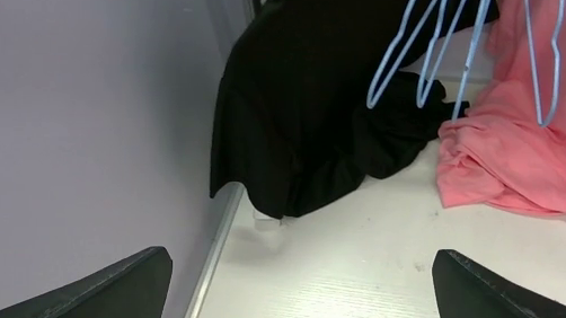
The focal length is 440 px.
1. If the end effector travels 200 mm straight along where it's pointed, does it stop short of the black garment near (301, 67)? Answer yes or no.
yes
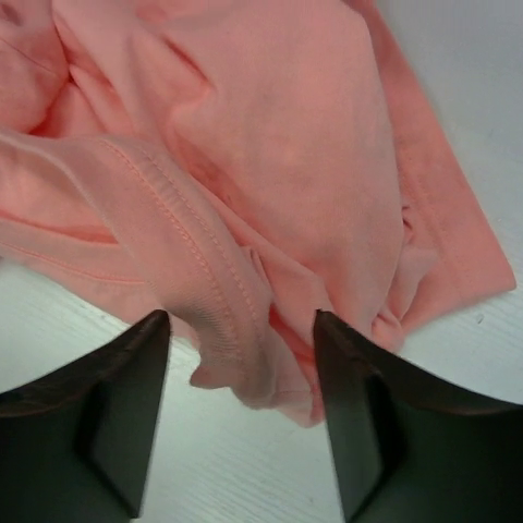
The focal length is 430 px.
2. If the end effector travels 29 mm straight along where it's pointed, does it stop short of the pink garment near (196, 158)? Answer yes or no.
yes
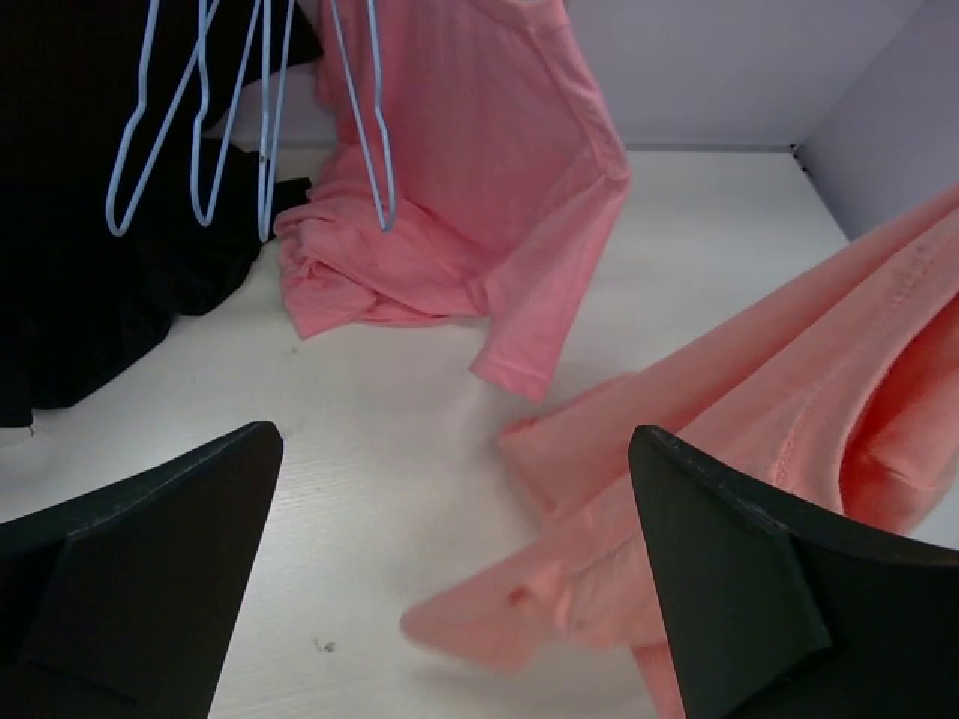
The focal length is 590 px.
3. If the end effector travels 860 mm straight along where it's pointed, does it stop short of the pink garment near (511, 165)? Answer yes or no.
no
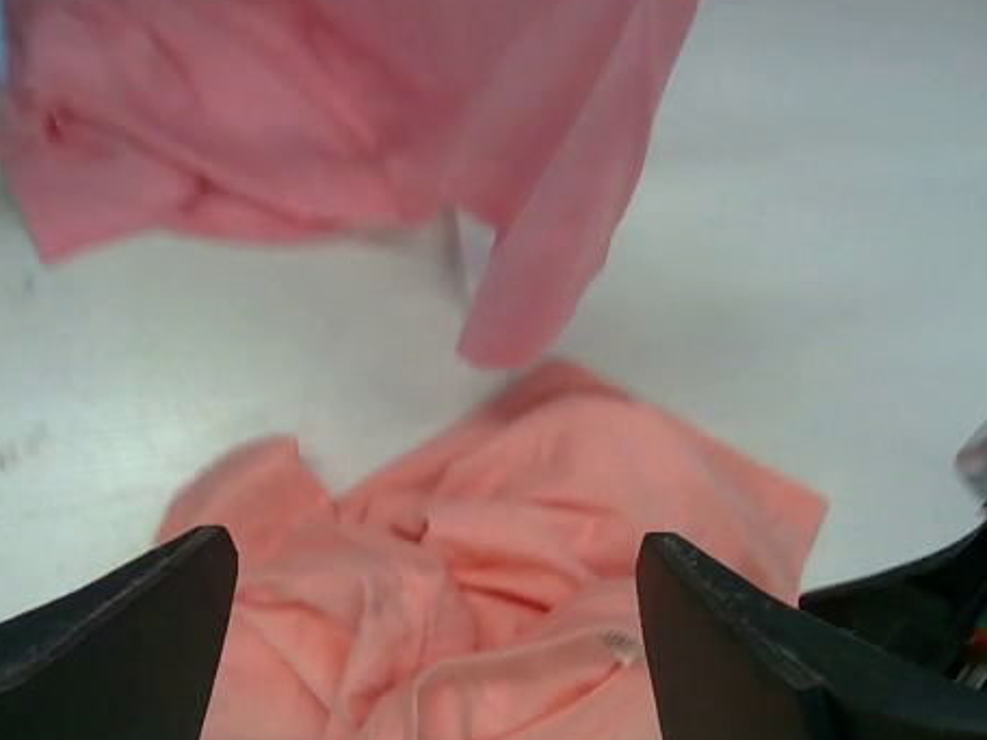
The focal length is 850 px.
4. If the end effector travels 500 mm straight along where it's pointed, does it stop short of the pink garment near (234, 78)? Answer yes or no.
no
